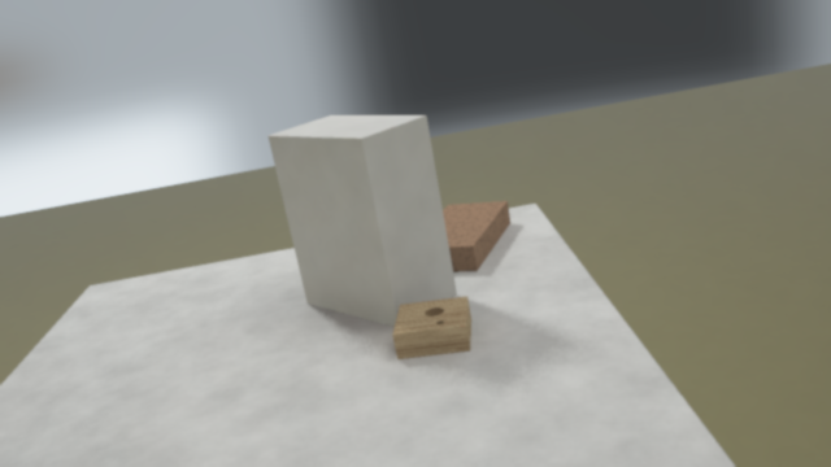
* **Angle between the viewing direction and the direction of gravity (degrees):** 72
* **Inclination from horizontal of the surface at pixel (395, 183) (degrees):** 90
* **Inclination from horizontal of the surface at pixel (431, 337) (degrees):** 90
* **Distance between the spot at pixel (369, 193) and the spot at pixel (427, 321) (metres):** 0.133
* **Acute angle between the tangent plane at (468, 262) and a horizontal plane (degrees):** 89
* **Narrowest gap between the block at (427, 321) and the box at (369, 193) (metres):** 0.005
